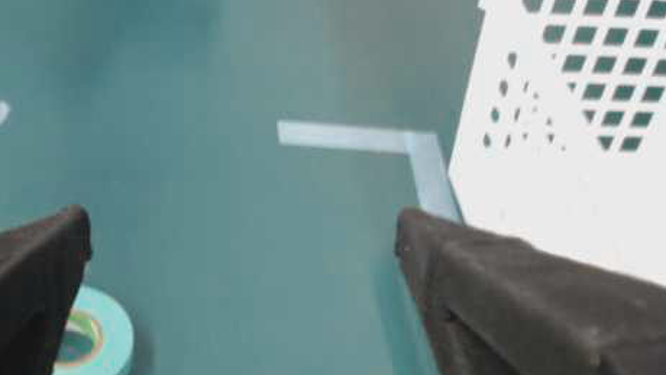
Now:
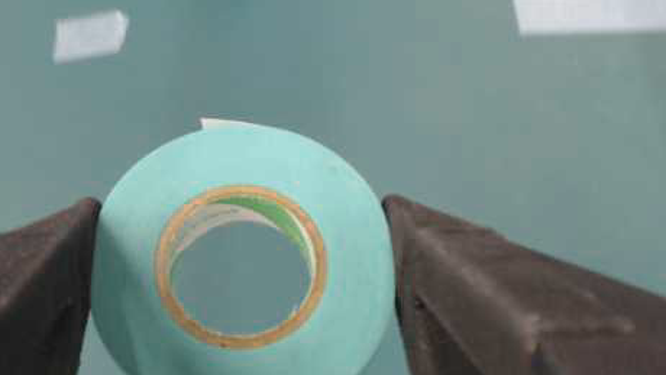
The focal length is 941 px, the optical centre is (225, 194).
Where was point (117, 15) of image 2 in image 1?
[2, 103]
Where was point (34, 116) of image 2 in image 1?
out of view
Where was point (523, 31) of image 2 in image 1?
[282, 140]
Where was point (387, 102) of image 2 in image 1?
[185, 173]
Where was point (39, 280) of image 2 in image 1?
on the gripper
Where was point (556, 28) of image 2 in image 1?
[304, 141]
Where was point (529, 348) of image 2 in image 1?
on the gripper
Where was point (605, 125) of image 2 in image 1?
[329, 199]
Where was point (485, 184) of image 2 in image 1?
[246, 226]
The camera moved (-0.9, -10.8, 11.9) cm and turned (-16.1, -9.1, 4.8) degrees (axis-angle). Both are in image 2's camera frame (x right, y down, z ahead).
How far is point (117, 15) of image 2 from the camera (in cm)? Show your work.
Same point in image 1: (2, 103)
Lens distortion: small
With the camera's turn undone = (2, 103) rotated by (16.1, 9.1, -4.8) degrees = (128, -159)
Parallax in y = -159 - 15 = -174 px
Pixels from centre = -159 - 194 = -353 px
Depth = (focal length × move down - pixels from centre × move ahead) / parallax = (941 × (-10.8) - (-353) × 11.9) / (-174) = (-10162.8 - (-4200.7)) / (-174) = -5962.1 / (-174) = 34.3 cm
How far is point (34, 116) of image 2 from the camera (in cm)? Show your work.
Same point in image 1: out of view, so can't triangulate
Estimated depth ≈ 32.9 cm
